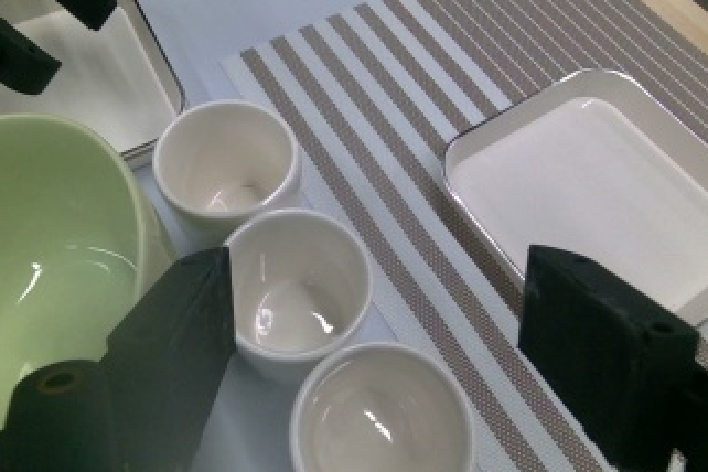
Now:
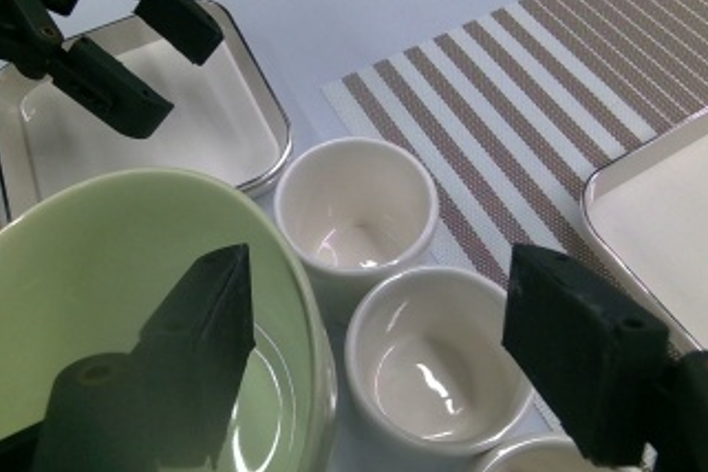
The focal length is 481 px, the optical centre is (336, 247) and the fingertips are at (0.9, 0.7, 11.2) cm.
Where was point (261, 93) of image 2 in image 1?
[157, 62]
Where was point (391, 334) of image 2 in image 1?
[266, 280]
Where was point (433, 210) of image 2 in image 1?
[293, 161]
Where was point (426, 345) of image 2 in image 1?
[301, 288]
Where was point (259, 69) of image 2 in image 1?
[155, 39]
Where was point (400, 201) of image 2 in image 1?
[274, 157]
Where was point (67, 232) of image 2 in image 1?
out of view
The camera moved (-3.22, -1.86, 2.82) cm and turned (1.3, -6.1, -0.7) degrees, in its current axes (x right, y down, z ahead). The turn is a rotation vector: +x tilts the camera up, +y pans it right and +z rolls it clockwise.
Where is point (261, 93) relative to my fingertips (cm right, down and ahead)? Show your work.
Same point in image 1: (157, 62)
Lens distortion: small
With the camera's turn undone = (157, 62) rotated by (-1.3, 6.1, 0.7) degrees = (217, 78)
Shift in x = 217 - 261 = -44 px
Pixels from centre = 217 - 336 = -119 px
Depth = (focal length × move right - pixels from centre × move ahead) / shift = (481 × (-3.22) - (-119) × 2.82) / (-44) = (-1548.82 - (-335.58)) / (-44) = -1213.24 / (-44) = 27.6 cm
Right of the camera = (x - centre x) × depth / focal length = (261 - 336) × 27.6 / 481 = -4.3 cm
Down from the camera = (y - centre y) × depth / focal length = (93 - 247) × 27.6 / 481 = -8.8 cm
From the fingertips = (right, down, depth) - fingertips = (-4.3, -8.8, 27.6) - (0.9, 0.7, 11.2) = (-5.2, -9.5, 16.4) cm
Between the fingers? no
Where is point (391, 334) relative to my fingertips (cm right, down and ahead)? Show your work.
Same point in image 1: (266, 280)
Lens distortion: small
With the camera's turn undone = (266, 280) rotated by (-1.3, 6.1, 0.7) degrees = (317, 290)
Shift in x = 317 - 391 = -74 px
Pixels from centre = 317 - 336 = -19 px
Depth = (focal length × move right - pixels from centre × move ahead) / shift = (481 × (-3.22) - (-19) × 2.82) / (-74) = (-1548.82 - (-53.58)) / (-74) = -1495.24 / (-74) = 20.2 cm
Right of the camera = (x - centre x) × depth / focal length = (391 - 336) × 20.2 / 481 = 2.3 cm
Down from the camera = (y - centre y) × depth / focal length = (334 - 247) × 20.2 / 481 = 3.7 cm
From the fingertips = (right, down, depth) - fingertips = (2.3, 3.7, 20.2) - (0.9, 0.7, 11.2) = (1.4, 3.0, 9.0) cm
Between the fingers? no
